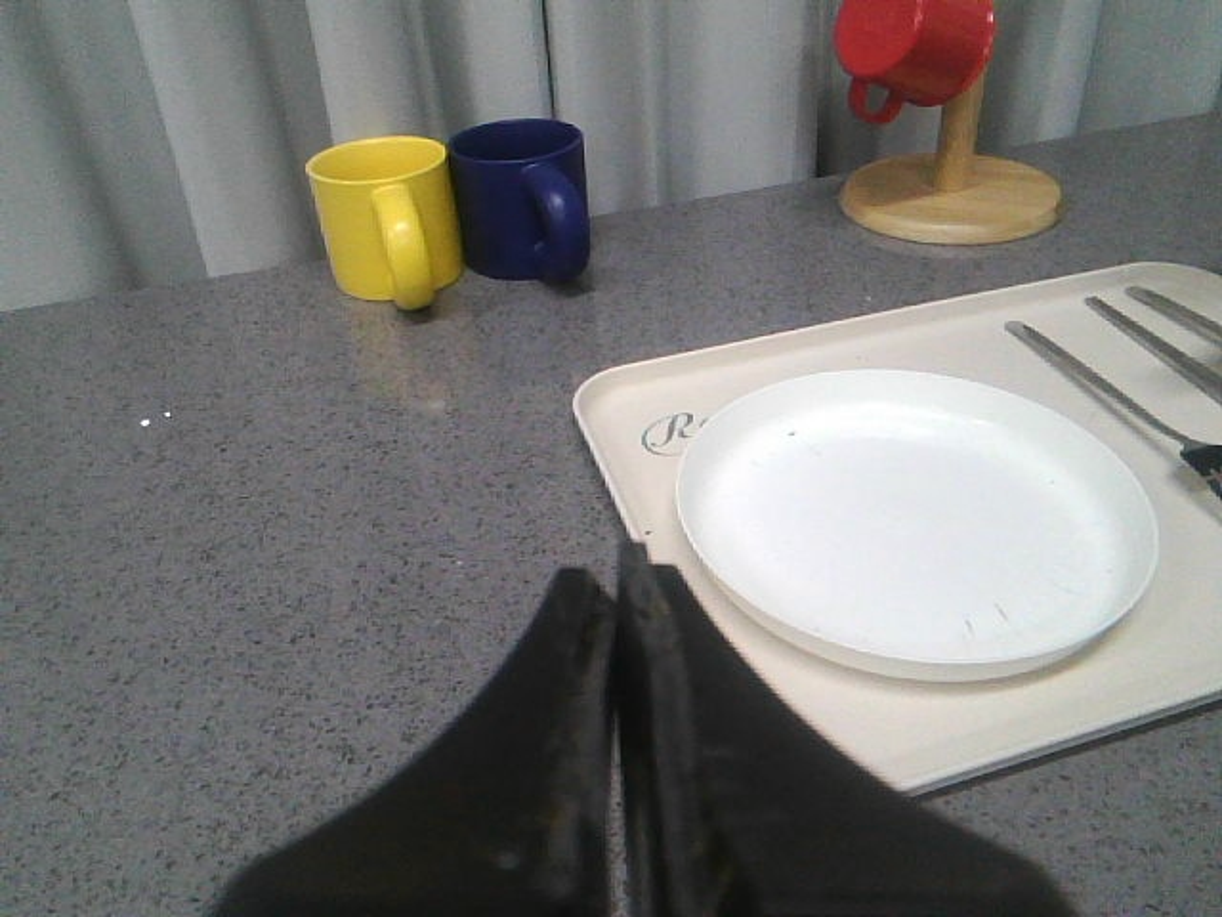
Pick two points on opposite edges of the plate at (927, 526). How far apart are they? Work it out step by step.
True size ≈ 18.3 cm
Endpoints: (677, 501), (1157, 549)
Size in pixels = √((1157 - 677)² + (549 - 501)²) = 482 px
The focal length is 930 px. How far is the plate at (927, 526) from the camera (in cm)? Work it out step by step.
Distance from the camera = focal length × true size / size in pixels = 930 × 18.3 / 482 = 35.3 cm
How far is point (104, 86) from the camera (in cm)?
62.0
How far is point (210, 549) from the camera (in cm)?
41.2
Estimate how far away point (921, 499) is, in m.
0.406
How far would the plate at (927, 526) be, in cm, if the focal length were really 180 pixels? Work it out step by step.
Distance from the camera = focal length × true size / size in pixels = 180 × 18.3 / 482 = 6.8 cm
